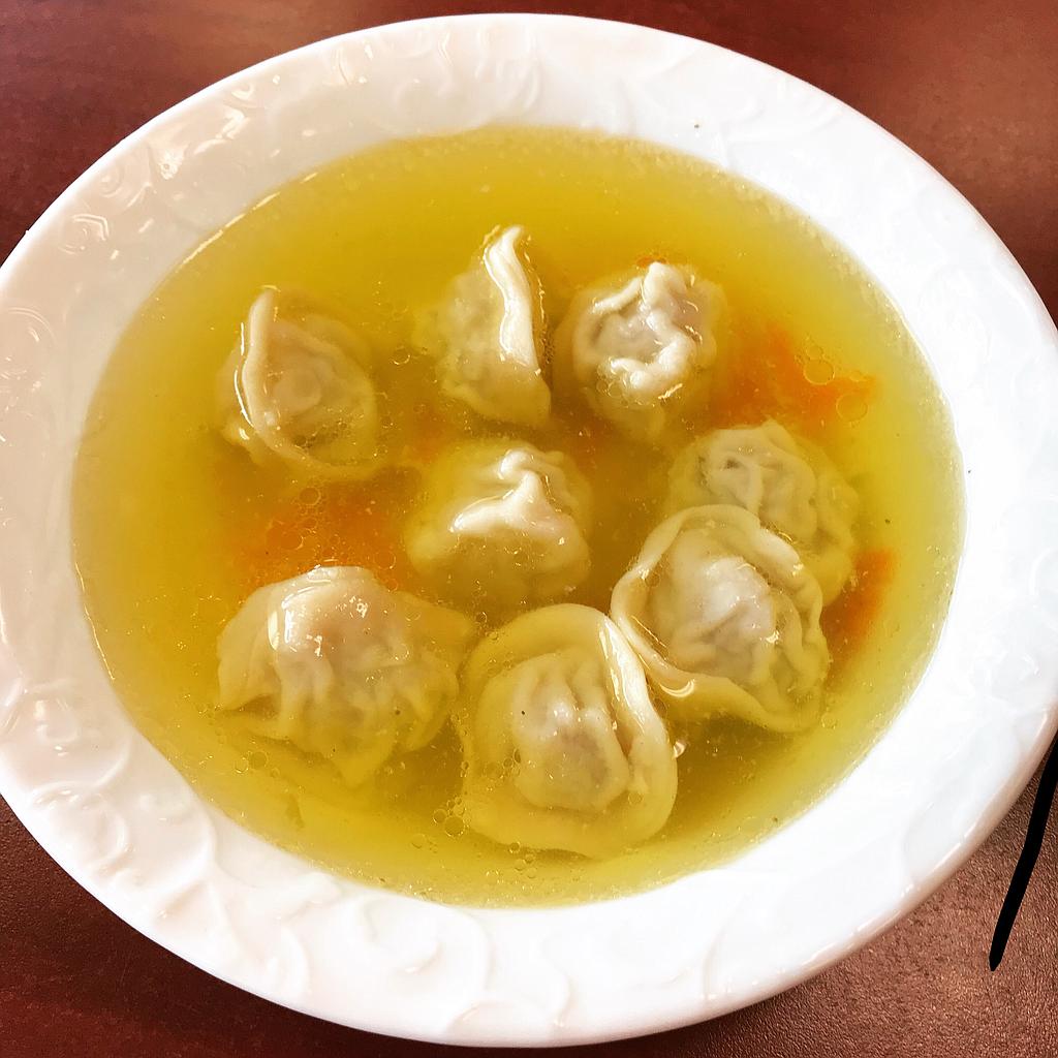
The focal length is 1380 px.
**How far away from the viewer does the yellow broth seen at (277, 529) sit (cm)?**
roughly 26.6 cm

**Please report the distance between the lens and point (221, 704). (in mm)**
roughly 248 mm

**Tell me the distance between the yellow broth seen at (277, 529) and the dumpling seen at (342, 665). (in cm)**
roughly 3.2 cm

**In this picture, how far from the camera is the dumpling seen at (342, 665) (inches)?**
roughly 9.9 in

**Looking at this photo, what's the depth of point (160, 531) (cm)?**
roughly 26.0 cm

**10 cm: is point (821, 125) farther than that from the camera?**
yes

